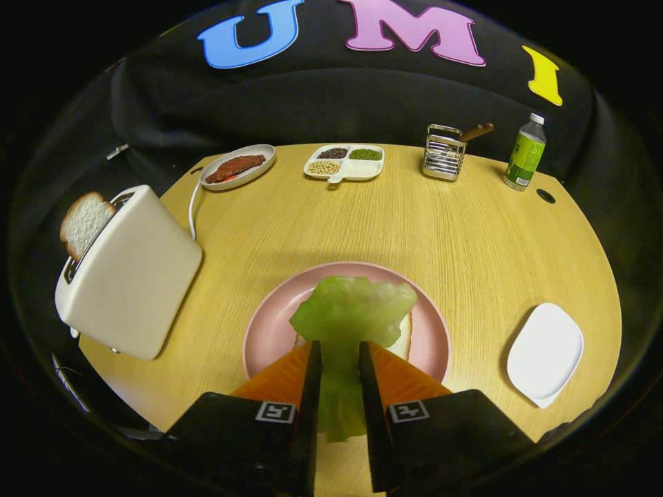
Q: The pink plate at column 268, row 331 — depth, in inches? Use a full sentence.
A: The pink plate at column 268, row 331 has a depth from the camera of 8 inches.
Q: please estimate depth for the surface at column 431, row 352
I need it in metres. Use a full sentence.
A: The z-distance from the camera to the surface at column 431, row 352 is 0.18 metres.
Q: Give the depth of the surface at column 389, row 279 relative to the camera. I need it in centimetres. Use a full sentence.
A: The range from the camera to the surface at column 389, row 279 is 23 centimetres.
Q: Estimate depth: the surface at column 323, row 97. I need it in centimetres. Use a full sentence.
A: The surface at column 323, row 97 is at a depth of 48 centimetres.
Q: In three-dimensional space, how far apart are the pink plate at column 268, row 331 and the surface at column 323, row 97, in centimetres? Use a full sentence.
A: The distance of the pink plate at column 268, row 331 from the surface at column 323, row 97 is about 62 centimetres.
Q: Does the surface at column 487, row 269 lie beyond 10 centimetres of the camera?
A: yes
